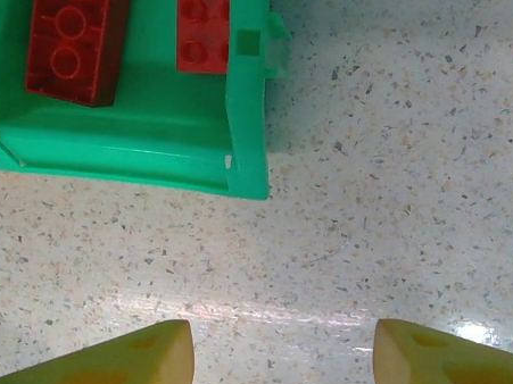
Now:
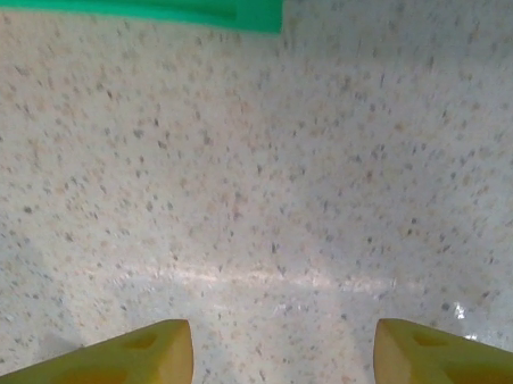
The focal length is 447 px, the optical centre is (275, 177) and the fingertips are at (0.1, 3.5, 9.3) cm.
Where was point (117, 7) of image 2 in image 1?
[129, 177]
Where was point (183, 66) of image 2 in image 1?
[188, 205]
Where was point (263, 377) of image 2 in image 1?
out of view
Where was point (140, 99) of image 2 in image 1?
[151, 232]
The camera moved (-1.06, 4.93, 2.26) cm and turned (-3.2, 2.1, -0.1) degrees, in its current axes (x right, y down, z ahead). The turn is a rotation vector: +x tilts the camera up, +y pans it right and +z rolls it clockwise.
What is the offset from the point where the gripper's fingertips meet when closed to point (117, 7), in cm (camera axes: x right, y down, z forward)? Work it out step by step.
In image 1: (129, 177)
Lens distortion: small
Corrected for the turn = (129, 177) rotated by (3.2, -2.1, 0.1) degrees = (110, 152)
Shift in y = 152 - 7 = 145 px
Pixels from centre = 152 - 177 = -25 px
Depth = (focal length * move down - pixels from centre * move ahead) / shift = (447 * 4.93 - (-25) * 2.26) / 145 = (2203.71 - (-56.5)) / 145 = 2260.21 / 145 = 15.6 cm
Right of the camera = (x - centre x) * depth / focal length = (117 - 275) * 15.6 / 447 = -5.5 cm
Down from the camera = (y - centre y) * depth / focal length = (7 - 177) * 15.6 / 447 = -5.9 cm
From the fingertips = (right, down, depth) - fingertips = (-5.5, -5.9, 15.6) - (0.1, 3.5, 9.3) = (-5.6, -9.4, 6.3) cm
Would the fingertips close on that exact spot? no
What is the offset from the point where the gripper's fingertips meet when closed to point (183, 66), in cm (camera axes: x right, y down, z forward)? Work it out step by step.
In image 1: (188, 205)
Lens distortion: small
Corrected for the turn = (188, 205) rotated by (3.2, -2.1, 0.1) degrees = (171, 180)
Shift in y = 180 - 66 = 114 px
Pixels from centre = 180 - 177 = 3 px
Depth = (focal length * move down - pixels from centre * move ahead) / shift = (447 * 4.93 - 3 * 2.26) / 114 = (2203.71 - 6.78) / 114 = 2196.93 / 114 = 19.3 cm
Right of the camera = (x - centre x) * depth / focal length = (183 - 275) * 19.3 / 447 = -4.0 cm
Down from the camera = (y - centre y) * depth / focal length = (66 - 177) * 19.3 / 447 = -4.8 cm
From the fingertips = (right, down, depth) - fingertips = (-4.0, -4.8, 19.3) - (0.1, 3.5, 9.3) = (-4.1, -8.3, 10.0) cm
Would the fingertips close on that exact spot? no
